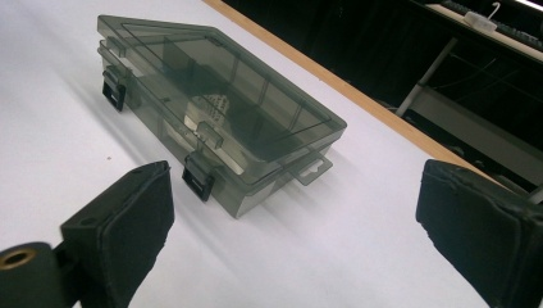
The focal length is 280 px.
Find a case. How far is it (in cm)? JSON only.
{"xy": [254, 104], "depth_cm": 31.9}
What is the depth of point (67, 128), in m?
0.21
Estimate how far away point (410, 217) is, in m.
0.27
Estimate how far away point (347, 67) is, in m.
2.08
